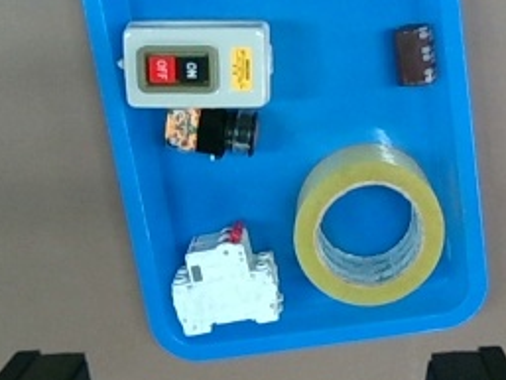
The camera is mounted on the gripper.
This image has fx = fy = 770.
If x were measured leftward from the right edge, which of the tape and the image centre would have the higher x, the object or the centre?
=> The centre.
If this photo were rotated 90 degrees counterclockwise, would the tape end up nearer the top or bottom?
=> Top.
